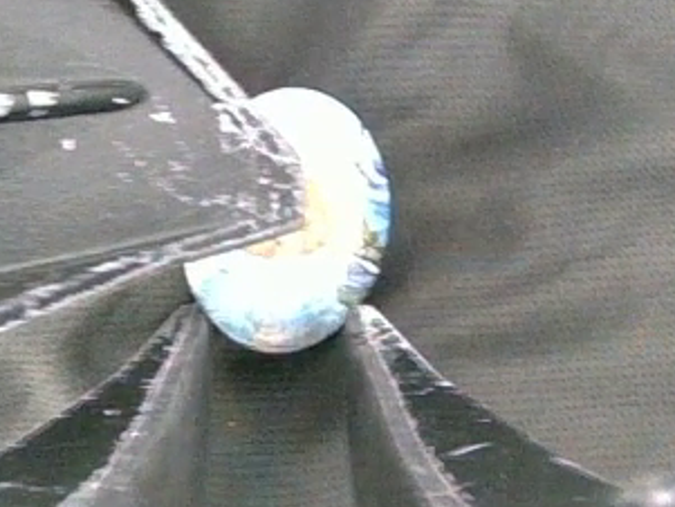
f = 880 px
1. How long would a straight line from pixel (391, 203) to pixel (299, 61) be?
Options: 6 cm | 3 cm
3 cm
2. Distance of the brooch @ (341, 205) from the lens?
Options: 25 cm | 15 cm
15 cm
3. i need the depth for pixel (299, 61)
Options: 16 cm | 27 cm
16 cm
